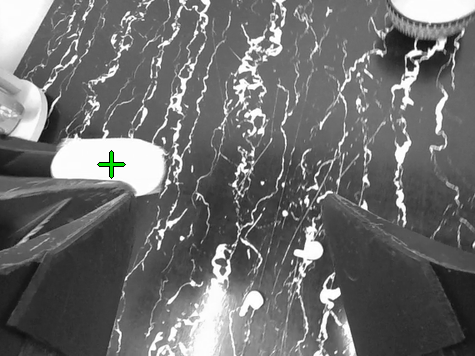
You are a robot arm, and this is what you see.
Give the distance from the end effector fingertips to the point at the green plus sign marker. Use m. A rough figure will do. The point at the green plus sign marker is located 0.09 m from the end effector's fingertips.
